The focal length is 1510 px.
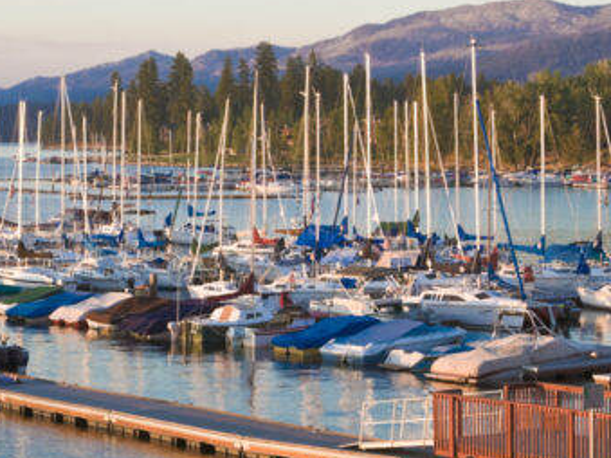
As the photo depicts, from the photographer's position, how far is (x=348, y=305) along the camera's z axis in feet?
201

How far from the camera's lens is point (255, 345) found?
56581 mm

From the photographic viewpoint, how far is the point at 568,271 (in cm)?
7247

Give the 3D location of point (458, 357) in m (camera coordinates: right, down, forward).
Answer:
(4.83, 4.07, 47.67)

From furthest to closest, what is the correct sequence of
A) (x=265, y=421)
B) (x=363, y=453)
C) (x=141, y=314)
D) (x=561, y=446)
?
(x=141, y=314) → (x=265, y=421) → (x=363, y=453) → (x=561, y=446)

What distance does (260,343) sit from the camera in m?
56.7

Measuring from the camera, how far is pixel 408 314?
201 feet

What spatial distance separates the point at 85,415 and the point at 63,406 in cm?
109

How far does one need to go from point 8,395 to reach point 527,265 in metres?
40.2

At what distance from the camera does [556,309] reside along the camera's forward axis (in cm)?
6463

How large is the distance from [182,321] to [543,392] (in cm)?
3014

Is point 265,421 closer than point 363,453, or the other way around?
point 363,453

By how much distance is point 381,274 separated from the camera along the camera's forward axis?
73.8 m

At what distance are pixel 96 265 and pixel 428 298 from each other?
2057cm

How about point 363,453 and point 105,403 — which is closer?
point 363,453

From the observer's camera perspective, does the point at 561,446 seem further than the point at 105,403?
No

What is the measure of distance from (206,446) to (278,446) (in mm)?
2855

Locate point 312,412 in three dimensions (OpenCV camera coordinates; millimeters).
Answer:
(198, 5136, 42209)

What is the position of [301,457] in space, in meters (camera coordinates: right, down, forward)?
(-0.08, 4.97, 32.73)

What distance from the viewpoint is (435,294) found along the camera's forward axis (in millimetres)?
61342

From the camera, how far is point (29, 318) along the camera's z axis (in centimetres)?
6582

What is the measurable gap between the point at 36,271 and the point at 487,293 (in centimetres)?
2426

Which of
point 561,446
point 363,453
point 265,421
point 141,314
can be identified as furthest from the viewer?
point 141,314
